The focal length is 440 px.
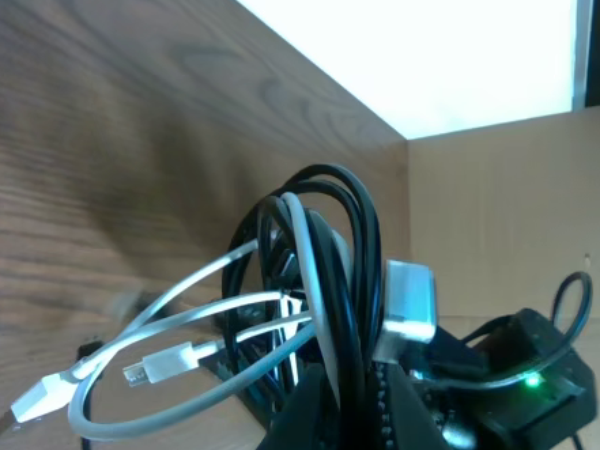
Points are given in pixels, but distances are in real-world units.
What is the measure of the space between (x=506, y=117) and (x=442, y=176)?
182mm

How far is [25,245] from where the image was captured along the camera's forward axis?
318mm

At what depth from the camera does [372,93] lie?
2.564ft

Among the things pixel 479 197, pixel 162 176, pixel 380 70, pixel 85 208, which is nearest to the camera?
pixel 85 208

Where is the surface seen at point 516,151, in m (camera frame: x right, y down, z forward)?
(0.454, -0.155, 0.881)

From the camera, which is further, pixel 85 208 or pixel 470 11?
pixel 470 11

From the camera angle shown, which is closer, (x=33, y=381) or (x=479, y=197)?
(x=33, y=381)

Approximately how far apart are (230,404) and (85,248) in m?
0.224

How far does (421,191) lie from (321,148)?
1.331 feet

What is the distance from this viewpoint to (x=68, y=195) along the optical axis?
0.345 metres

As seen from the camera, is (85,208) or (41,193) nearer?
(41,193)

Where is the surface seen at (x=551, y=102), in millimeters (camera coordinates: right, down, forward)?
(483, -236, 797)

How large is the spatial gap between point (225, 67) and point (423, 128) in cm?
57.4

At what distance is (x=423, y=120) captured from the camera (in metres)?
0.906

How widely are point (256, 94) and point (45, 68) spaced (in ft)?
0.820

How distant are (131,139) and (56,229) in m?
0.100

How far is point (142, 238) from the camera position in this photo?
395mm

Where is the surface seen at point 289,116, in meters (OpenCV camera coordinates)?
(-0.013, -0.146, 0.603)

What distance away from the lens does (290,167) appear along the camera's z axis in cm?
59.7

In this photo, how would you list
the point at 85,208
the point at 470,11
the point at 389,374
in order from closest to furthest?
the point at 389,374
the point at 85,208
the point at 470,11

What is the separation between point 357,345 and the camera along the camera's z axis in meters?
0.091

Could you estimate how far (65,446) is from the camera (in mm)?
328

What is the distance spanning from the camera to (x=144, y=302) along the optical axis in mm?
391
